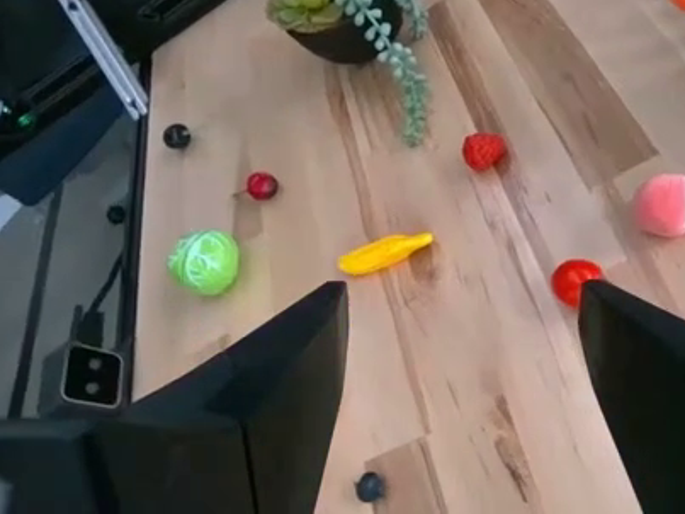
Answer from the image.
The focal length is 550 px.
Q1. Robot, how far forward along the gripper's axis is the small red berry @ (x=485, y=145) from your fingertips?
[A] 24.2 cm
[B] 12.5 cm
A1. [A]

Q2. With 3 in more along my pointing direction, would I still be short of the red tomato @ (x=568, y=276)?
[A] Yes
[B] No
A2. [A]

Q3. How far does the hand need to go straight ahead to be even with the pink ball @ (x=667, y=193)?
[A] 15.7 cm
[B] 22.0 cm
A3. [A]

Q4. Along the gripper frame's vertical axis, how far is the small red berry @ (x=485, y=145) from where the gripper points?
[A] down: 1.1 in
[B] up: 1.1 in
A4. [A]

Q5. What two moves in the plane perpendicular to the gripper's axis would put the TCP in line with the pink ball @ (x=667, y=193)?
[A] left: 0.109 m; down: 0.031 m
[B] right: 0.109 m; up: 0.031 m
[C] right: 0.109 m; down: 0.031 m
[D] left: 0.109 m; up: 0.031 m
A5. [C]

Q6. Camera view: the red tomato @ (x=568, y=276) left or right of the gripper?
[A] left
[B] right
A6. [B]

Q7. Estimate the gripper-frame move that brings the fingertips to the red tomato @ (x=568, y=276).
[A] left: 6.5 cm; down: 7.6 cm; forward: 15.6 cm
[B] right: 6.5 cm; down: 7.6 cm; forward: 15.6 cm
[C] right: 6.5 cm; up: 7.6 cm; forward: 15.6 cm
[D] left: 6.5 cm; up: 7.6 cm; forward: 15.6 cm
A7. [B]

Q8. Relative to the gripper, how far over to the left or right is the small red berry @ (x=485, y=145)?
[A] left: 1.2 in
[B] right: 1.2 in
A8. [B]

